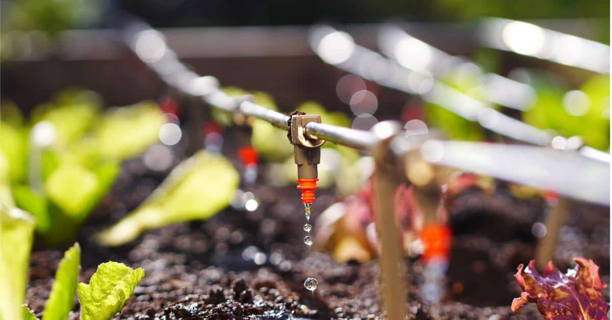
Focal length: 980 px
- how far is it the red-tipped lettuce at 563,292 to the orange plastic clip at 435,241
- About 9cm
- Between the green lettuce plant at 179,198 and the red-tipped lettuce at 563,292, which is further from where the shot was taken?
- The green lettuce plant
